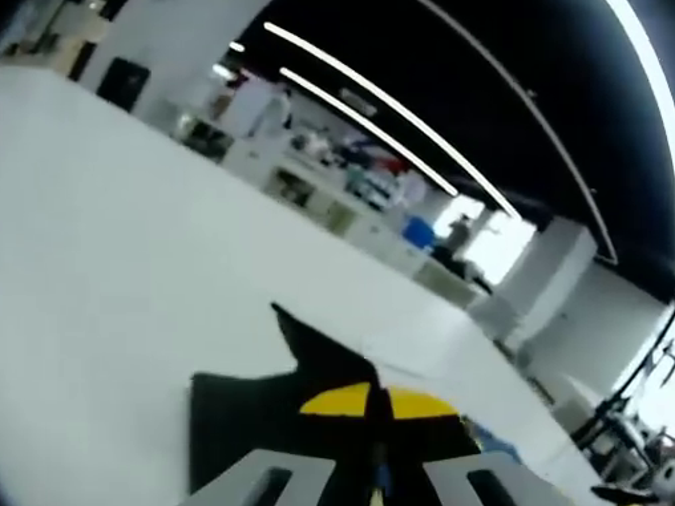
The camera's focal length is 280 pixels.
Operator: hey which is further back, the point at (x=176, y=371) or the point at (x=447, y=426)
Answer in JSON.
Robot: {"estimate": "point at (x=176, y=371)"}
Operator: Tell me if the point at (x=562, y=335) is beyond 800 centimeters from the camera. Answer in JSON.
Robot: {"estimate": false}
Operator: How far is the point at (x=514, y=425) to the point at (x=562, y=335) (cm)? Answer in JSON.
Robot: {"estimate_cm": 452.1}
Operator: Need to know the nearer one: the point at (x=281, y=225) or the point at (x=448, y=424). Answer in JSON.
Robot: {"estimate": "point at (x=448, y=424)"}
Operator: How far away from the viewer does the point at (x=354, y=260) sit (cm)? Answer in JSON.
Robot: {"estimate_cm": 84.1}
